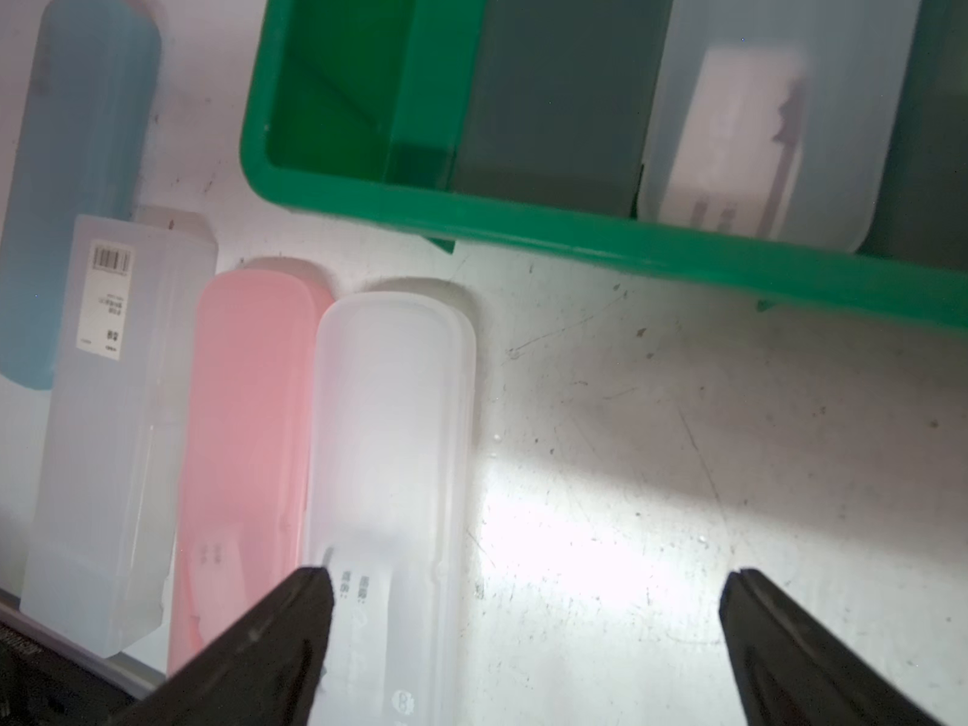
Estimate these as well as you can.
gap fingertips the blue pencil case at pixel column 73, row 187:
328 millimeters.
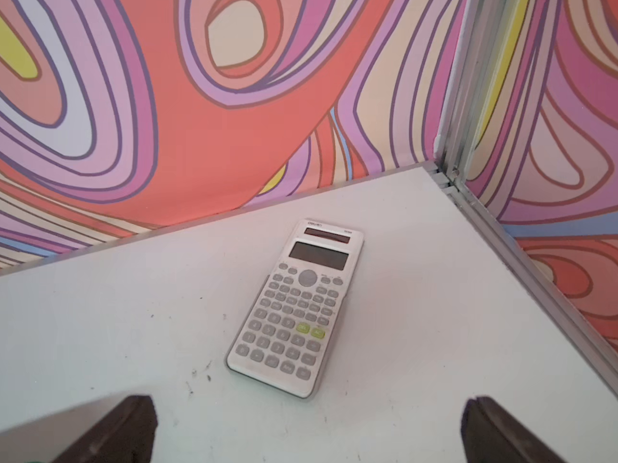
gap fingertips the calculator at pixel column 298, row 310:
204 millimeters.
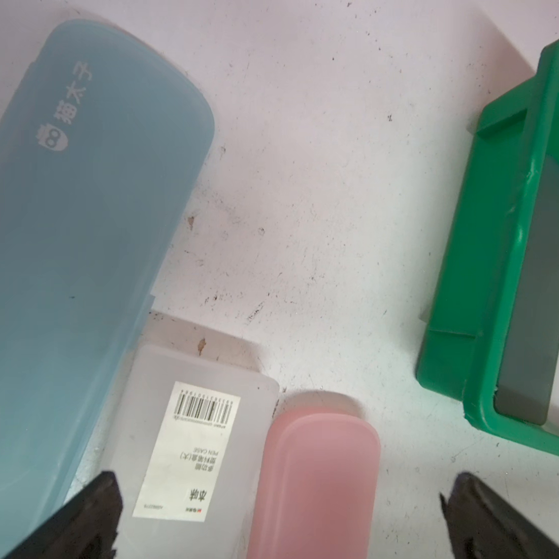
gap fingertips the translucent blue plastic case at pixel column 6, row 316:
122 millimeters.
